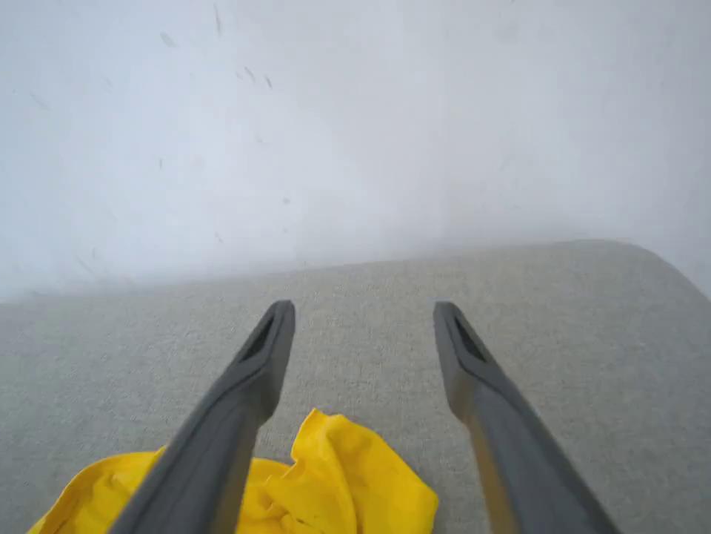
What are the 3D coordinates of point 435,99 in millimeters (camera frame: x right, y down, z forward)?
(88, -186, 402)

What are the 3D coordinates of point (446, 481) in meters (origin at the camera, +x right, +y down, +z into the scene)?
(0.056, 0.133, 0.225)

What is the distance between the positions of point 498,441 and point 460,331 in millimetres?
33

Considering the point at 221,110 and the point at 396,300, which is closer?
the point at 396,300

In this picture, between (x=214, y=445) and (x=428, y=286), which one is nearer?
(x=214, y=445)

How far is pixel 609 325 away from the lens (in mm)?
306

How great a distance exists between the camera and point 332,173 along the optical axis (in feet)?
1.544

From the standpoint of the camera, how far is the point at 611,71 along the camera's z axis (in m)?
0.366

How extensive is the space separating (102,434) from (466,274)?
0.356 metres

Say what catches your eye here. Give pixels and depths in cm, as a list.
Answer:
- shirt (344,475): 22.3 cm

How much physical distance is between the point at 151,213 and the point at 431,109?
0.414 m

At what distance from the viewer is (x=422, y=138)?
431 millimetres

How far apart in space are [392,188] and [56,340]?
0.433 meters

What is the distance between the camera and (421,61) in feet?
1.246

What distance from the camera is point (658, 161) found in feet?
1.373

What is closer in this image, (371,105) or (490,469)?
(490,469)

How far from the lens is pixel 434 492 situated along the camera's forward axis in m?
0.207

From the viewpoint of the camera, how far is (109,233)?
56.7cm
